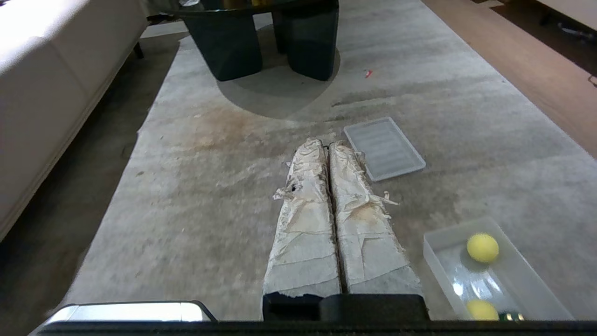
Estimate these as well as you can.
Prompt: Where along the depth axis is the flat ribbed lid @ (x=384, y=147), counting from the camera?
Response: About 101.4 cm.

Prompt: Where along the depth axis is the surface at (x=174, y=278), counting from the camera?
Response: About 78.3 cm.

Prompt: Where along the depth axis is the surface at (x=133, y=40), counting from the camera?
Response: About 149.9 cm.

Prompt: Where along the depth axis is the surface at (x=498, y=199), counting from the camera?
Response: About 83.2 cm.

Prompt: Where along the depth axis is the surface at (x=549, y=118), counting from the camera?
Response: About 103.6 cm.

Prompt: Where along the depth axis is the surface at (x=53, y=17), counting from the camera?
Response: About 105.4 cm.

